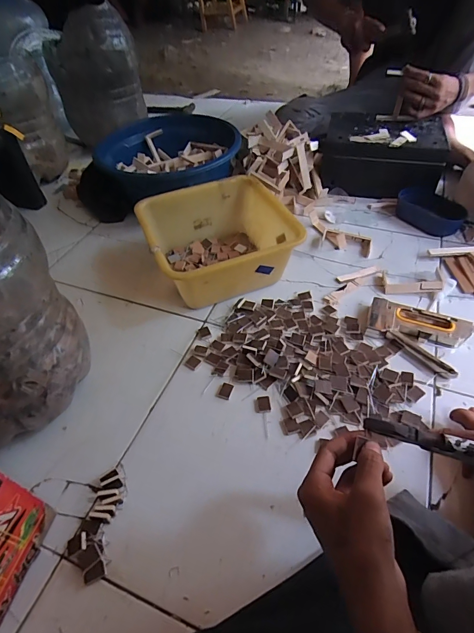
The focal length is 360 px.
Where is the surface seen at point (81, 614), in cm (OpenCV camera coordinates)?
(-16.8, 32.1, 39.3)

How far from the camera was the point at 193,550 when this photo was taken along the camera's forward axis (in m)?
0.434

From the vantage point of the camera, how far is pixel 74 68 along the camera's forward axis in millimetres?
1011

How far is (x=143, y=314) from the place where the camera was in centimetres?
70.1

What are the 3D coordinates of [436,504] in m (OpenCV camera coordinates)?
(0.251, 0.236, 0.459)

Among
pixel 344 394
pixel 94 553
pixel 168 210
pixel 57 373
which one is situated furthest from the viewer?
pixel 168 210

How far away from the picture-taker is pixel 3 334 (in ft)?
1.316

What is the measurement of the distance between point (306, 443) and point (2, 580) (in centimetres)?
38.1

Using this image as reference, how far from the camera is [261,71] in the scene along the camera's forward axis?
2382mm

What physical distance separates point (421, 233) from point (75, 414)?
0.791 meters

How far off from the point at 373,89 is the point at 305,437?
1024 millimetres

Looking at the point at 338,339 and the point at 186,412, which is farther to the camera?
the point at 338,339

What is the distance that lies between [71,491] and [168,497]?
13.0 centimetres

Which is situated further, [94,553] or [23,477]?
[23,477]

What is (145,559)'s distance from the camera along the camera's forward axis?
1.392ft

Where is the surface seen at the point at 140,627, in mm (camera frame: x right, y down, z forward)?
(-102, 328, 385)

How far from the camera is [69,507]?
46.7 cm

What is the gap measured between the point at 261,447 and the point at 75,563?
26.1 cm

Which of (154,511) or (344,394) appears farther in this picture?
(344,394)

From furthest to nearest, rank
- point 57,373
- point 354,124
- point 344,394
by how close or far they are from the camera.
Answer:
1. point 354,124
2. point 344,394
3. point 57,373

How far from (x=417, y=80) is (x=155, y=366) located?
0.862m

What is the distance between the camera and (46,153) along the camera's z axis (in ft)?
3.295

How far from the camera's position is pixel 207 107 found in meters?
1.466
